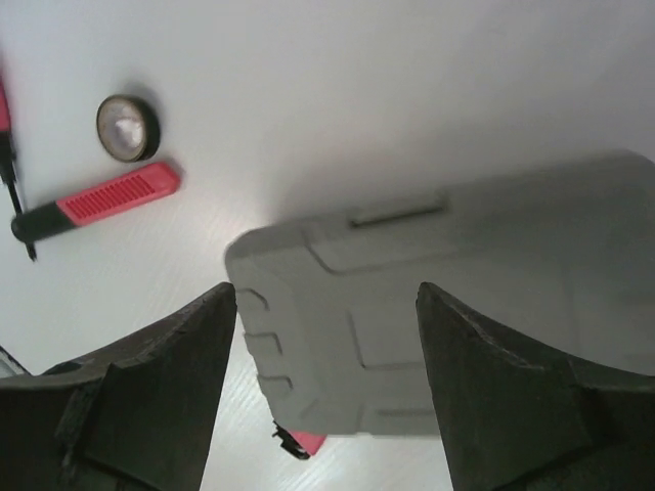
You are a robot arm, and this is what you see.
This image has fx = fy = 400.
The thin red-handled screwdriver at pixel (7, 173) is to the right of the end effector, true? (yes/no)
no
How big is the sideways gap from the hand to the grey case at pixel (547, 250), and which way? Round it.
9 cm to the right, roughly.
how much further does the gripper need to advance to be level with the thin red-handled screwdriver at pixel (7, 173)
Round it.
16 cm from the fingertips.
